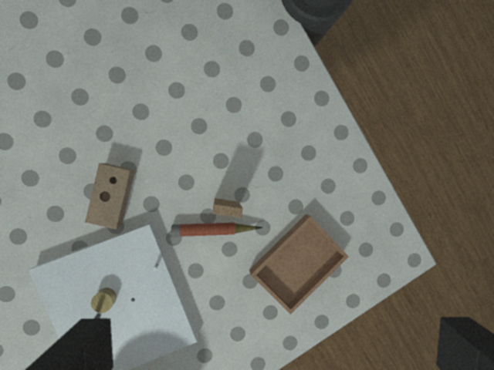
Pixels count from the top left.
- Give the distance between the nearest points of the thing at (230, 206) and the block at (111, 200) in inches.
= 4.0
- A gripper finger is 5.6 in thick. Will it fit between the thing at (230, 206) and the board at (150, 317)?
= No
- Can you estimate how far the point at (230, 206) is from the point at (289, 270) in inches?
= 5.2
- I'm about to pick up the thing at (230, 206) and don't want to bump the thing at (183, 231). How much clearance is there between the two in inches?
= 0.6
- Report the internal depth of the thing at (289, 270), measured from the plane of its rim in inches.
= 0.6
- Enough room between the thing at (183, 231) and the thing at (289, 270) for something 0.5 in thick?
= Yes
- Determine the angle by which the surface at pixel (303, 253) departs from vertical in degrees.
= 90
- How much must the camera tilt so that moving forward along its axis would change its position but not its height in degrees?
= 83
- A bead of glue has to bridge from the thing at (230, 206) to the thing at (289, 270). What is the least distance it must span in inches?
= 2.6
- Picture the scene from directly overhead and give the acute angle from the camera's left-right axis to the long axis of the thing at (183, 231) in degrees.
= 1
